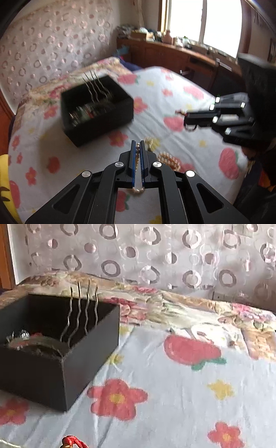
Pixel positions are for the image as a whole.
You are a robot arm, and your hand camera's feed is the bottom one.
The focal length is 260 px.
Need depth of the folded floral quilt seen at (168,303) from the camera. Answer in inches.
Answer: It's about 48.8 inches away.
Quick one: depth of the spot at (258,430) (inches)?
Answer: It's 8.7 inches away.
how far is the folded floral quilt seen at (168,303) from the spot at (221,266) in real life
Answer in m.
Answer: Close to 0.953 metres.
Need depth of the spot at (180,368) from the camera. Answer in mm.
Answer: Estimated at 291 millimetres.
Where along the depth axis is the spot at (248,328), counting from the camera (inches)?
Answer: Maybe 42.9 inches.
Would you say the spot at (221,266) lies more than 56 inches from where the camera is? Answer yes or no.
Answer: yes
